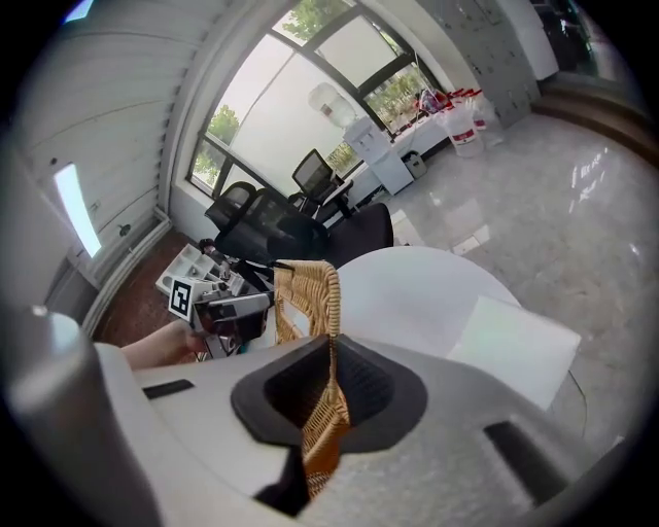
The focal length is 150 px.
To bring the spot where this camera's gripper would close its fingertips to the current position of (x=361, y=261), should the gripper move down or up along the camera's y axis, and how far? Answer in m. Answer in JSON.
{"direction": "up", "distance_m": 0.047}

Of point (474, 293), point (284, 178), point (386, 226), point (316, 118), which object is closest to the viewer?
point (474, 293)

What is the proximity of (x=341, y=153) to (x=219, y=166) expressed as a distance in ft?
6.520

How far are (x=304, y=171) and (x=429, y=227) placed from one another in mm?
1540

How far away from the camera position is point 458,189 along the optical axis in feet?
3.291

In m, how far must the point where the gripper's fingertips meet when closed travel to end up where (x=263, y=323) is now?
0.199

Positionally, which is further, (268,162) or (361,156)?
(268,162)

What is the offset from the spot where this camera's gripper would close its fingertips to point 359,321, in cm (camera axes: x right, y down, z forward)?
(6.1, 6.5, 17.3)

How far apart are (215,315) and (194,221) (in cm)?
348.6

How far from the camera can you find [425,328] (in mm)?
183

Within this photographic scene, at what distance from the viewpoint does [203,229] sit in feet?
8.403

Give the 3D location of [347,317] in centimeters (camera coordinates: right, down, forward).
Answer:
(3.3, 12.0, 30.8)

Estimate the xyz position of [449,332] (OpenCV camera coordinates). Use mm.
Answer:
(147, 92, 156)

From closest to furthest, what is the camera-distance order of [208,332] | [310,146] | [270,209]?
[208,332] → [270,209] → [310,146]

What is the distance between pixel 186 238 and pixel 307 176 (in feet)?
10.070

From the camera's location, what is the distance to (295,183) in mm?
2230

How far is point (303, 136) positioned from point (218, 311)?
2317 mm

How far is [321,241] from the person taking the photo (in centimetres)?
105.1

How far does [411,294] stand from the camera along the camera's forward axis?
0.228 meters

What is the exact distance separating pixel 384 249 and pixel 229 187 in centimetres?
98.0

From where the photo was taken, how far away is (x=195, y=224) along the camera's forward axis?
249.2cm

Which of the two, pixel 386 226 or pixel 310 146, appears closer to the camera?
pixel 386 226

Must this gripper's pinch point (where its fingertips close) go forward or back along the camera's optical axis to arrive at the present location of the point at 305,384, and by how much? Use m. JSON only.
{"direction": "back", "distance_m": 0.035}

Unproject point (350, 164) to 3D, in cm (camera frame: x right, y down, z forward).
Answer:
(26.9, -134.8, 198.5)

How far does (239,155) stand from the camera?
1917mm

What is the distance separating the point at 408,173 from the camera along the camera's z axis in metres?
1.428
